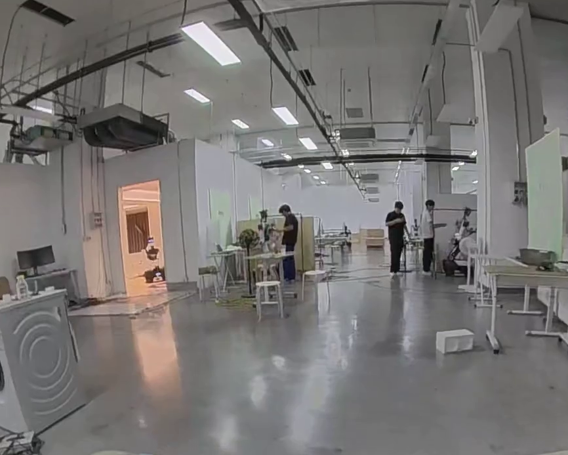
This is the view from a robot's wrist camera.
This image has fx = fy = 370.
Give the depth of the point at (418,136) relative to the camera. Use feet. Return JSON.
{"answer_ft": 23.5}
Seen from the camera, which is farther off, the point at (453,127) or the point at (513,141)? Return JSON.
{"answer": "point at (453,127)"}
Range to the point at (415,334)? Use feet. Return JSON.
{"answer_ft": 11.4}
